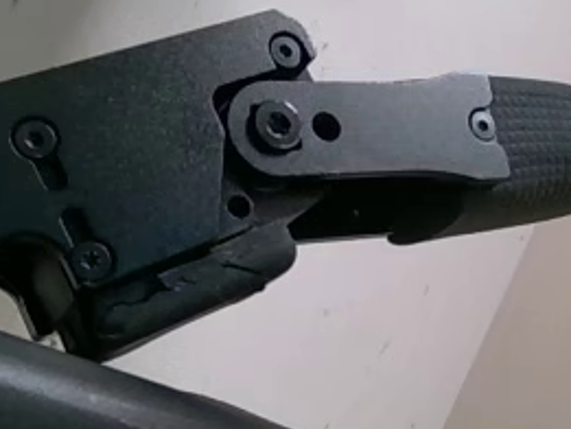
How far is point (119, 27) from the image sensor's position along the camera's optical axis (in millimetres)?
245

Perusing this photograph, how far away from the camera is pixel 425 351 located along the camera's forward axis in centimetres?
48.7

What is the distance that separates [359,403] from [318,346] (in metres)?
0.07

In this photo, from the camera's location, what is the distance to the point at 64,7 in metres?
0.23

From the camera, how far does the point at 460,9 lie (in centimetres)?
40.2

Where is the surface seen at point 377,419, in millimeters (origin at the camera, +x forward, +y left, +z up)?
(462, -50, -112)

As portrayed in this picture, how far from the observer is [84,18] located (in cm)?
23.4

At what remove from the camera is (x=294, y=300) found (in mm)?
366

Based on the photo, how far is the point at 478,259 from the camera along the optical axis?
1.659 ft

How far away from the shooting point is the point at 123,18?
246 millimetres

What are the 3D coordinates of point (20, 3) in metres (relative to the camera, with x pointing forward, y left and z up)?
(0.218, 0.065, 0.051)

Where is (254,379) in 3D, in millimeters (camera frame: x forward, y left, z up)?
(360, 13, -70)

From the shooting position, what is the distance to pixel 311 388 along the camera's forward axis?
397 mm
